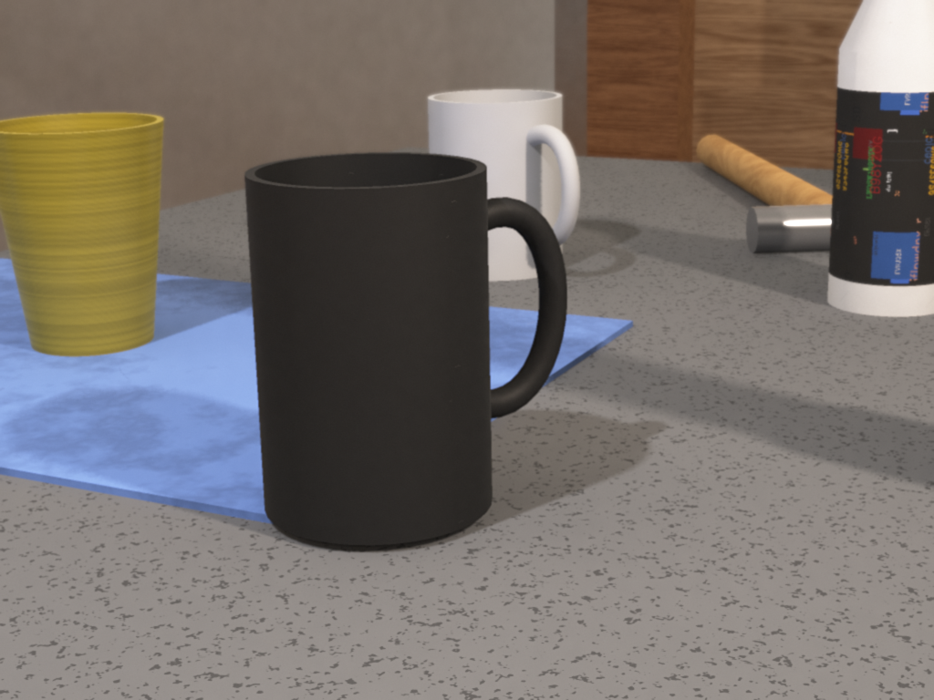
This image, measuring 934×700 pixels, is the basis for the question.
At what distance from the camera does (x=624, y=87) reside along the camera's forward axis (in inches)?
115.48

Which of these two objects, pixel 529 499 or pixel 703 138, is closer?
pixel 529 499

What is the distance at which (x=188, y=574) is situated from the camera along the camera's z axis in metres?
0.44

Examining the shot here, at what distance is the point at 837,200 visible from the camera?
0.72m

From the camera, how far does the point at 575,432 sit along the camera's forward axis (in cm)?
55.8

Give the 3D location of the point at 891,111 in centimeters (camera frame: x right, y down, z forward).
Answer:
(19.7, -11.1, 69.0)

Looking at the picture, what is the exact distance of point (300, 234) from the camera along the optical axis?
42.9cm

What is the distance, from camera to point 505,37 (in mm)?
5406

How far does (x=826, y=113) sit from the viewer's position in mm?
2847

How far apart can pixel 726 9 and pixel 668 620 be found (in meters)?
2.63

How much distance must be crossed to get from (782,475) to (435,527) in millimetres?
130

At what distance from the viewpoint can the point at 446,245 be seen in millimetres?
435

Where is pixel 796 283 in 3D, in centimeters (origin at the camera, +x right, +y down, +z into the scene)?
(17.4, -3.5, 78.5)

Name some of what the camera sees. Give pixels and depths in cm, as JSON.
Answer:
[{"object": "cup", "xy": [83, 227], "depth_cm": 64.3}]

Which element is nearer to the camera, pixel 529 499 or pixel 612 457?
pixel 529 499

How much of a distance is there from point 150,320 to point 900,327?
13.73 inches

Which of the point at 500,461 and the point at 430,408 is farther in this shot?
the point at 500,461

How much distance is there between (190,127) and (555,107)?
3615mm
